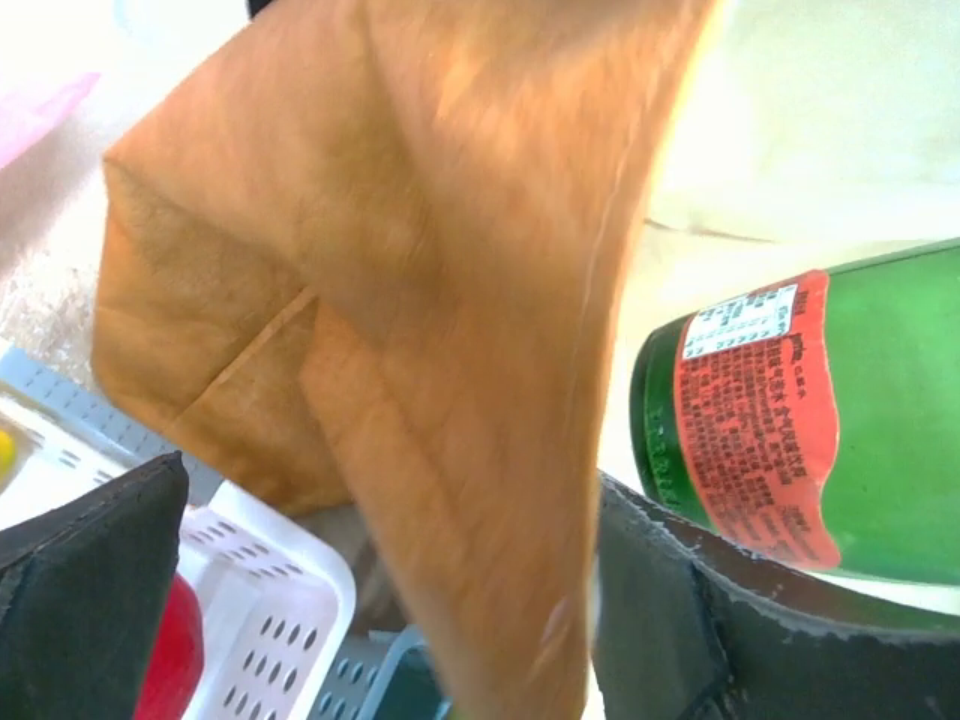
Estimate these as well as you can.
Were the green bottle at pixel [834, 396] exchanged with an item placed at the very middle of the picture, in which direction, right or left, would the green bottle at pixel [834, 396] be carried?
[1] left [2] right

[1]

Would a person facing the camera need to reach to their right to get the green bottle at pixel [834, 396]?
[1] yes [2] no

[2]

